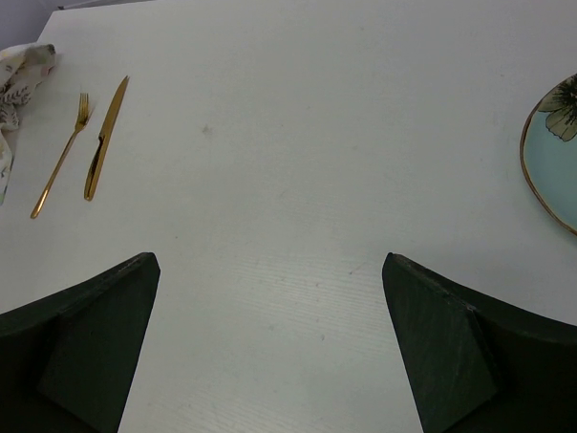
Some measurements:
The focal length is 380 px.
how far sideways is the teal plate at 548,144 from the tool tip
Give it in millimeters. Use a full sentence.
The left-right offset of the teal plate at 548,144 with respect to the end effector is 257 millimeters to the right.

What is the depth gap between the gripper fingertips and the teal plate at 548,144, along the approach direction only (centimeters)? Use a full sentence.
Depth-wise, along the approach, the teal plate at 548,144 lies in front of the fingers by 18.8 centimeters.

